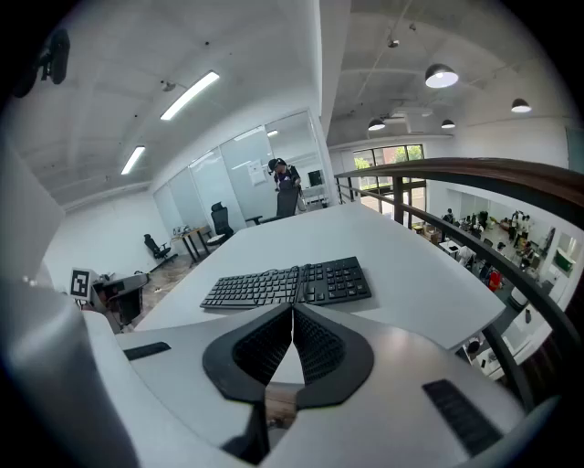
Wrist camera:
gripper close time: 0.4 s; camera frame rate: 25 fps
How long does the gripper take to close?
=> The gripper takes 0.4 s to close.
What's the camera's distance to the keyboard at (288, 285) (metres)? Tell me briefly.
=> Estimated at 0.34 metres.
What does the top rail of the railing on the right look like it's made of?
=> The top rail looks like it is made of brown wood.
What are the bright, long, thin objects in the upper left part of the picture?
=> They are ceiling lights.
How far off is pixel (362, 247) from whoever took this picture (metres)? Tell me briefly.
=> Maybe 0.44 metres.
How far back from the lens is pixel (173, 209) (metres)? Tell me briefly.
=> About 3.63 metres from the camera.
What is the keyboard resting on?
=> a white table
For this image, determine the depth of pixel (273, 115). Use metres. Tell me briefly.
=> 2.21 metres, roughly.
